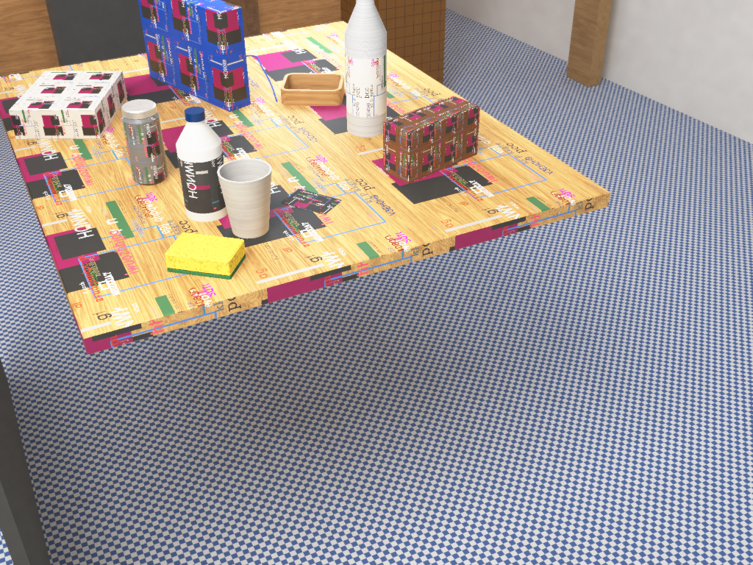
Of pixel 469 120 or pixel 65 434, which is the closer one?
pixel 469 120

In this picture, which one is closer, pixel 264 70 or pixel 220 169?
pixel 220 169

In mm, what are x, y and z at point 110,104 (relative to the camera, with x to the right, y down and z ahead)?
(-518, -348, 1690)

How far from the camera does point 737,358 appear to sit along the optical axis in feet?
7.735

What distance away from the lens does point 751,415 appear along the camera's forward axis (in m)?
2.171

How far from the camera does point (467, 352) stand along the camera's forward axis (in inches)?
94.02

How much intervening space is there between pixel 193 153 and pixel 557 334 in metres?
1.436

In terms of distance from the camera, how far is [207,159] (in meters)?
1.312

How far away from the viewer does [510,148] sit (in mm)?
1580

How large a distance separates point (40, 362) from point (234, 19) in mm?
1205

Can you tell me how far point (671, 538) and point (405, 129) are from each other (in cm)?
107.8

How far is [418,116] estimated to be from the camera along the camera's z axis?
147.3 centimetres

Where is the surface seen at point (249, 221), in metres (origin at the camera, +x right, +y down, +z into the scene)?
(-0.191, -0.091, 1.304)

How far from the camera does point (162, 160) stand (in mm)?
1461

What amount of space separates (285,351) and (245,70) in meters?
0.915

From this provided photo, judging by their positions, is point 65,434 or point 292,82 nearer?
point 292,82

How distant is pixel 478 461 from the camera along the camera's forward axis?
204.7 cm
